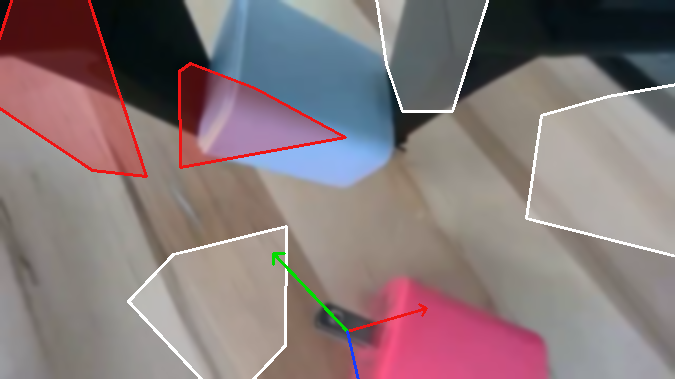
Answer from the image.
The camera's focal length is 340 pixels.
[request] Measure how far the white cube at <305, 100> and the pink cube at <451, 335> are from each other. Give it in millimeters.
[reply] approx. 66 millimeters
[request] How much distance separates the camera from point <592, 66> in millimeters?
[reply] approx. 176 millimeters
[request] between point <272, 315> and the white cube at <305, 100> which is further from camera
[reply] point <272, 315>
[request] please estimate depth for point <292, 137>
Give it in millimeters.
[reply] approx. 81 millimeters
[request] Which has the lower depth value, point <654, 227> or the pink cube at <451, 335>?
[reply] the pink cube at <451, 335>
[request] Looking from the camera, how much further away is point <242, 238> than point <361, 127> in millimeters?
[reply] approx. 32 millimeters
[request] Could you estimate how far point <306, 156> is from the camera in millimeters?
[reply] approx. 88 millimeters
